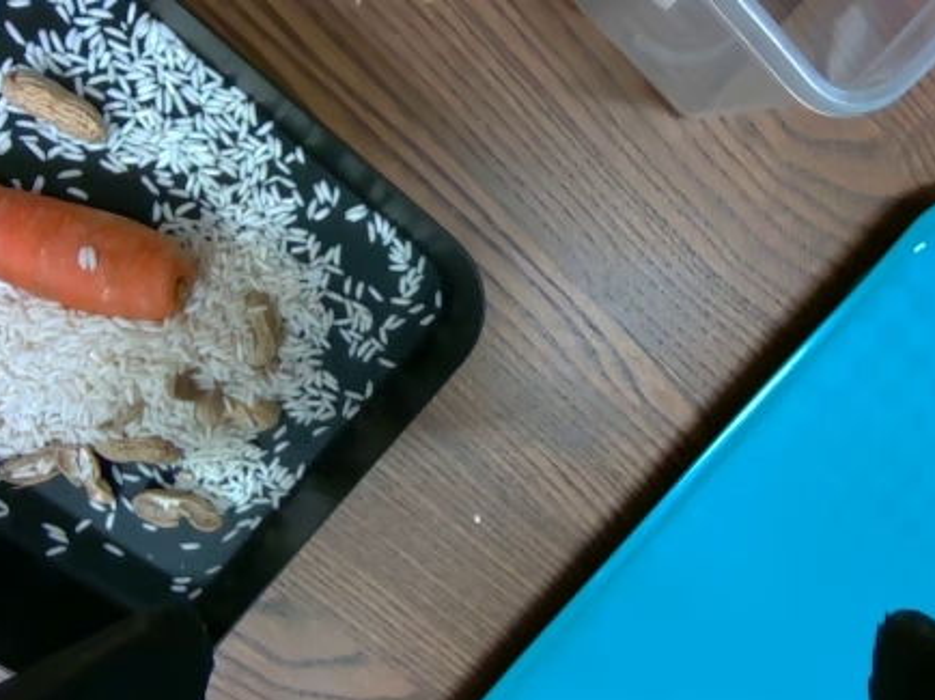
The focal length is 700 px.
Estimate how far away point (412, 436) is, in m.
0.259
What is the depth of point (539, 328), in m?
0.258
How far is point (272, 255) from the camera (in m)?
0.231
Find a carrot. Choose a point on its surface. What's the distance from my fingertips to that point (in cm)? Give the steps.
Where the fingertips would meet: at (536, 637), depth ≈ 9.5 cm
Carrot: at (11, 233), depth ≈ 19.6 cm
Forward = object depth - fingertip depth = 19.6 - 9.5 = 10.1 cm
Right of the fingertips ≈ -14.9 cm
Down from the fingertips ≈ -7.8 cm
Distance = √(forward² + right² + down²) = √(10.1² + (-14.9)² + (-7.8)²) = 19.6 cm
